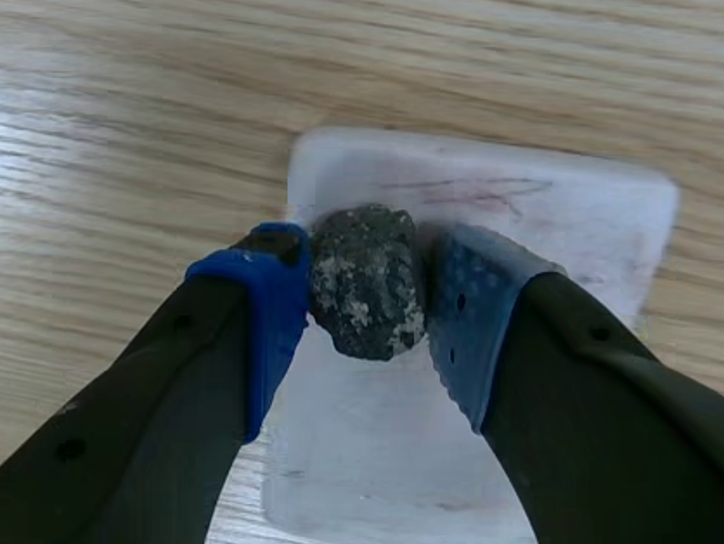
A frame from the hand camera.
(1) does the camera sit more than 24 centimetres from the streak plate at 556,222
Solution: no
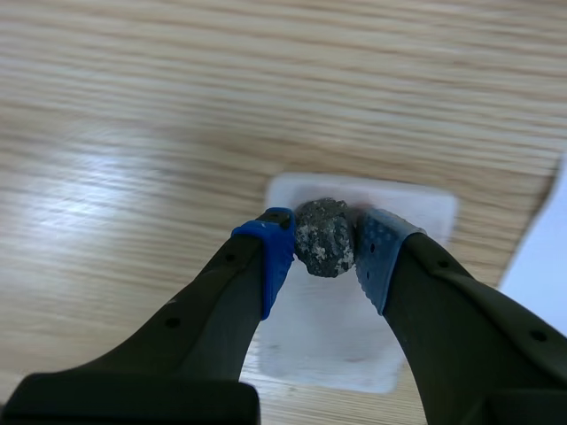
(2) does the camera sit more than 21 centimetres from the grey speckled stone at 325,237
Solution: no
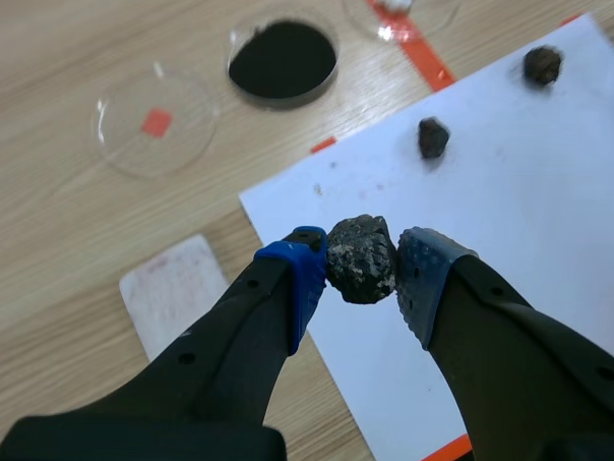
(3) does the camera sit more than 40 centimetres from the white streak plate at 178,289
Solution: no
